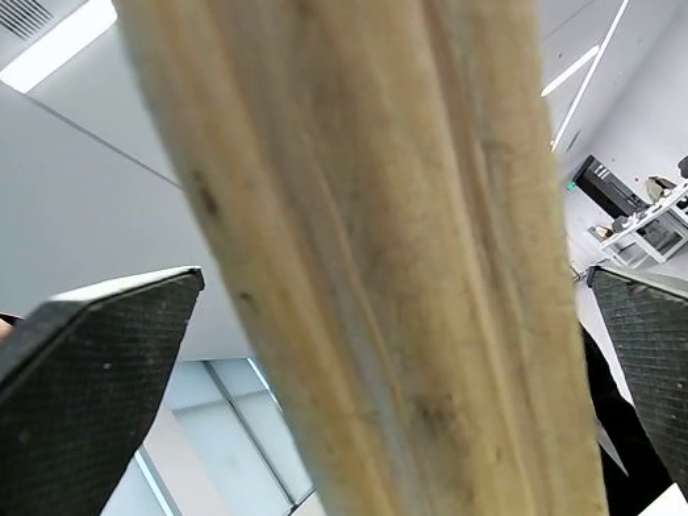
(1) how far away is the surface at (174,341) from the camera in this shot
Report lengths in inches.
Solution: 3.7 inches.
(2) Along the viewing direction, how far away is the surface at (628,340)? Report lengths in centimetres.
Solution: 7.8 centimetres.
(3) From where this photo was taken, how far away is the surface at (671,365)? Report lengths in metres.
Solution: 0.064 metres.
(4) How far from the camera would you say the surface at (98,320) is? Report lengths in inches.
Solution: 2.6 inches.
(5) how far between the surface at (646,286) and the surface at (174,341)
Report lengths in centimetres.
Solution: 9.8 centimetres.
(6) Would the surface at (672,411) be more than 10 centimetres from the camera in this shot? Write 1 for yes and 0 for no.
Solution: 0
